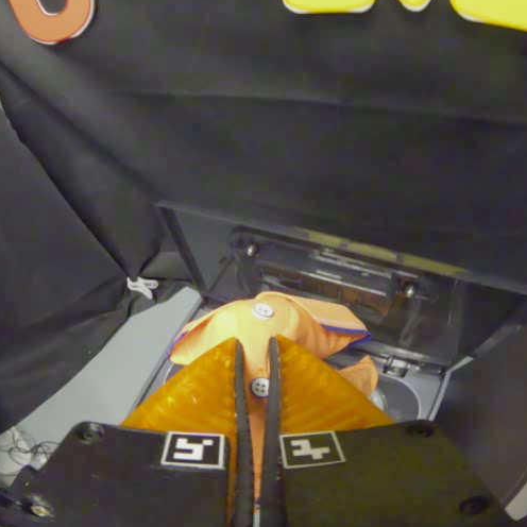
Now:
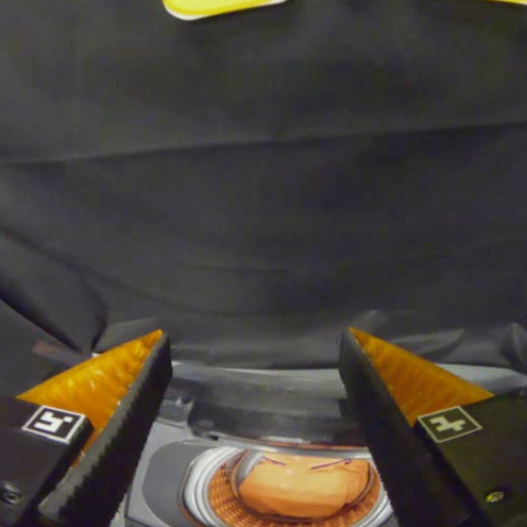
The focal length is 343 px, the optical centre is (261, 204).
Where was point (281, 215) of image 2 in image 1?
[337, 164]
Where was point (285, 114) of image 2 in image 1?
[353, 87]
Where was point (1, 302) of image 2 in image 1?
[67, 217]
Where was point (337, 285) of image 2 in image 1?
[369, 235]
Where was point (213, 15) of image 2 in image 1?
[315, 12]
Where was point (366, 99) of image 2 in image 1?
[412, 86]
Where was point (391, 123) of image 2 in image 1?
[429, 107]
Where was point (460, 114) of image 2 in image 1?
[482, 108]
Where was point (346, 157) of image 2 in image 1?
[393, 127]
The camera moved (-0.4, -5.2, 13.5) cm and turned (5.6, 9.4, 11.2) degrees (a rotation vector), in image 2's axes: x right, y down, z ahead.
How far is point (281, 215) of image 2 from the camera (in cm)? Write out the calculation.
Match in image 1: (337, 164)
Lens distortion: too large to triangulate
Depth ~ 45.9 cm
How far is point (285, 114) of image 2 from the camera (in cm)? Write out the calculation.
Match in image 1: (353, 87)
Lens distortion: too large to triangulate
Depth ~ 34.5 cm
